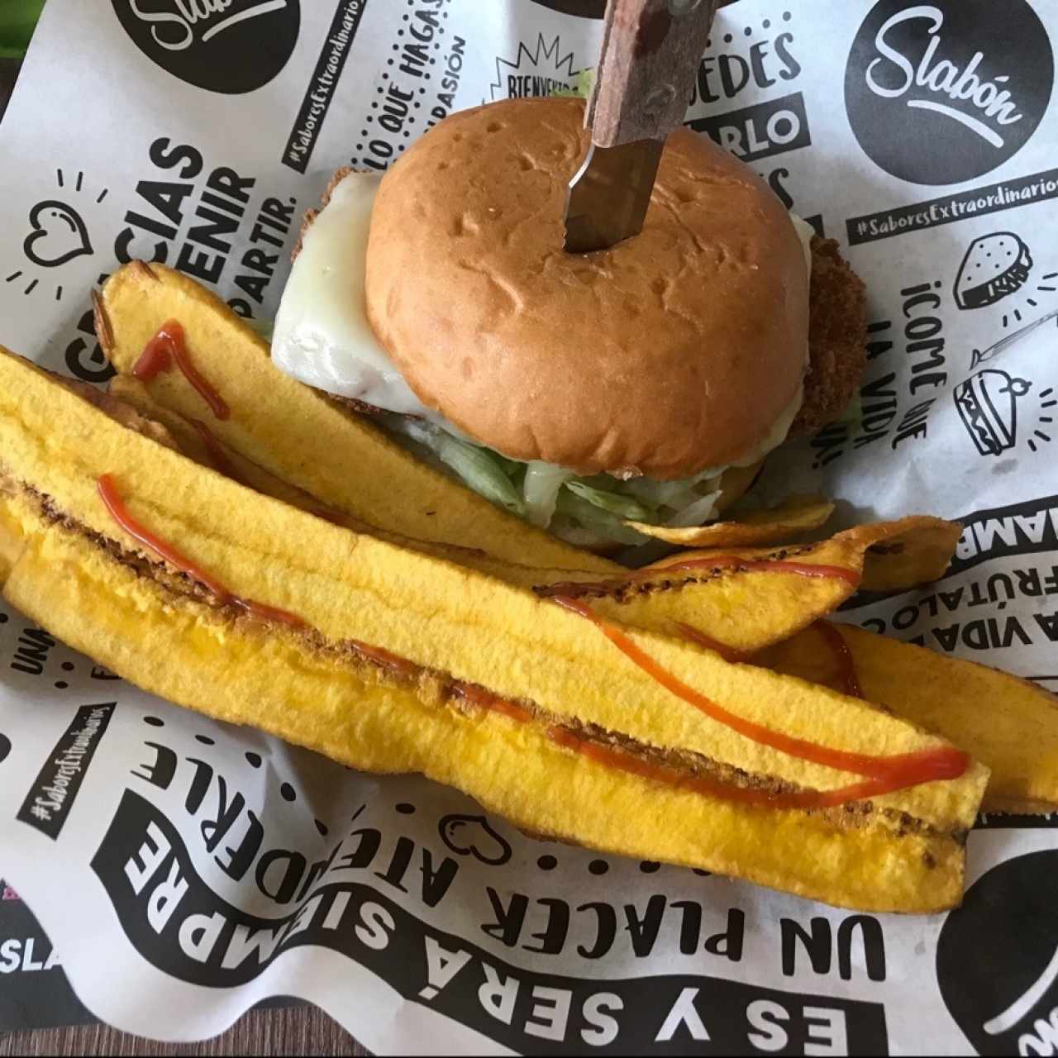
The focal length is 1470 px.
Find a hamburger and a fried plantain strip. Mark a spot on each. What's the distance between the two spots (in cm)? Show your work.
Hamburger: at (573, 327), depth ≈ 34.1 cm
Fried plantain strip: at (612, 598), depth ≈ 31.8 cm
Offset across the image ≈ 6.2 cm
Depth offset = 34.1 − 31.8 = 2.3 cm
Straight-line distance = √(offset across the image² + depth offset²) = √(6.2² + 2.3²) = 6.6 cm
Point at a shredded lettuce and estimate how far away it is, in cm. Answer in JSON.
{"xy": [566, 488], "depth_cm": 37.1}
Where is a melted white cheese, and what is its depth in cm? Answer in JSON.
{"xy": [344, 325], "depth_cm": 36.5}
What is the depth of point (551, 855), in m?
0.322
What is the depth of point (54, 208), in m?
0.389
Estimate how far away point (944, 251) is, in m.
0.393
